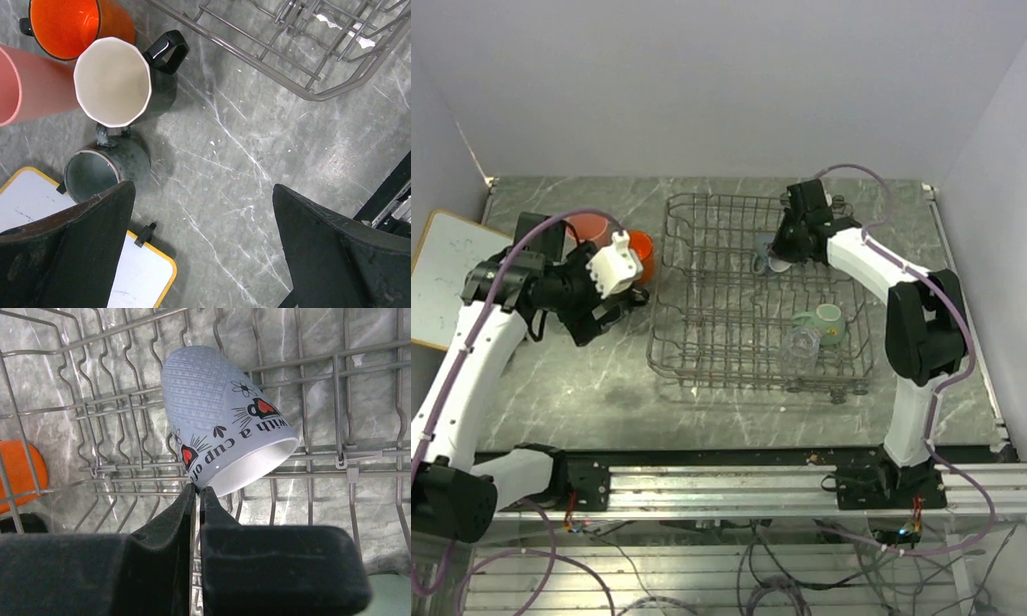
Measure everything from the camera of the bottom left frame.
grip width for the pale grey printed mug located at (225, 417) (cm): 6
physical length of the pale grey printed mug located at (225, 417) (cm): 10
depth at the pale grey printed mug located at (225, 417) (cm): 14
